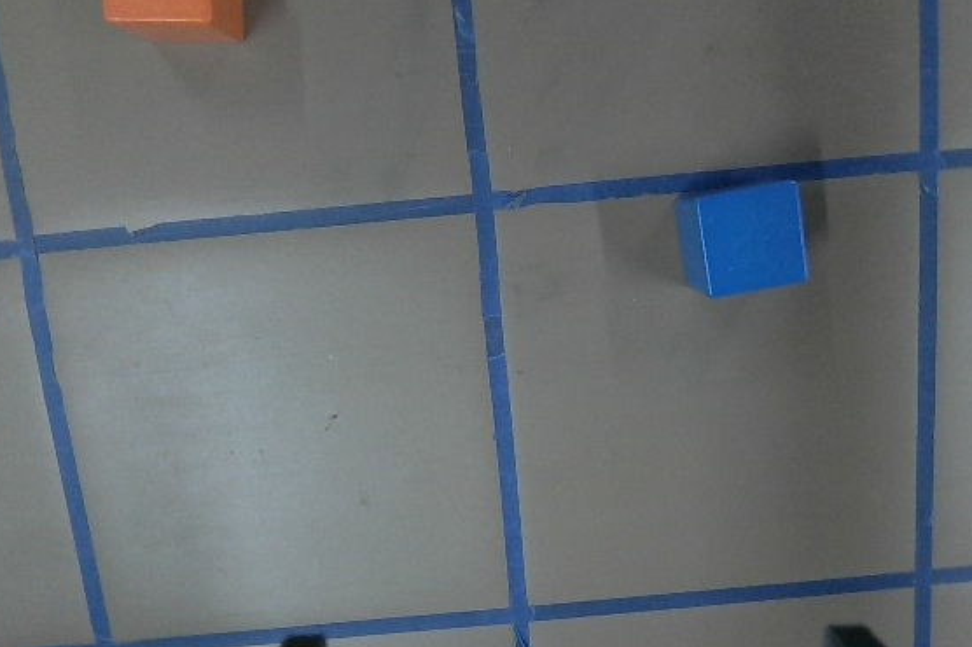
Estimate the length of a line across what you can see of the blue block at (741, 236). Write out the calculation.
Real size ≈ 4.8 cm
Endpoints: (735, 190), (749, 290)
Size in pixels = √((749 − 735)² + (290 − 190)²) = 101 px
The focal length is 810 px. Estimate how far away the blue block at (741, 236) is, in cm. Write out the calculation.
Depth = focal length × real size / size in pixels = 810 × 4.8 / 101 = 38.5 cm
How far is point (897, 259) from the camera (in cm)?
44.1
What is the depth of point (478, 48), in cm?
41.7
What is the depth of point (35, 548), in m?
0.469
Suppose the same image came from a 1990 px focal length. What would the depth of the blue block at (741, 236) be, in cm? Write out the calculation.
Depth = focal length × real size / size in pixels = 1990 × 4.8 / 101 = 94.6 cm
